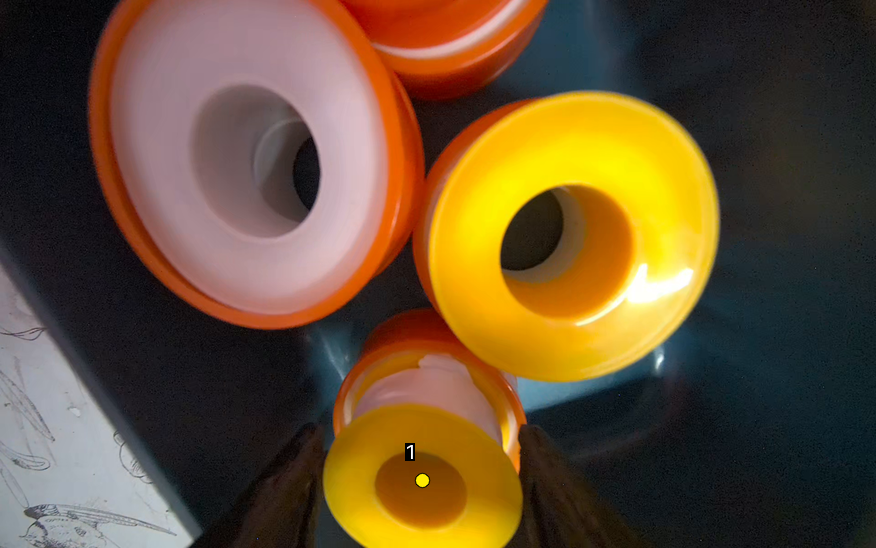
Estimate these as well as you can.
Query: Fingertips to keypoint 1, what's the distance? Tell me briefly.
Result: 0.4in in a straight line.
